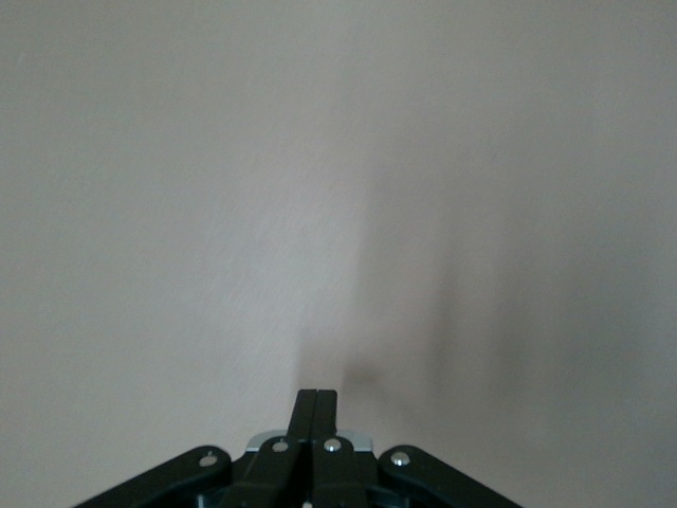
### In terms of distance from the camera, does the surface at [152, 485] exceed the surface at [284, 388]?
No.

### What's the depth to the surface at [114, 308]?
0.196 metres.

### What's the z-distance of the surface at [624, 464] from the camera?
0.176 metres.

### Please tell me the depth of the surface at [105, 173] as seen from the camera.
0.199 metres.

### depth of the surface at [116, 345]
0.195 metres.

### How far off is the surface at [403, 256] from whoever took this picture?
0.186 metres.

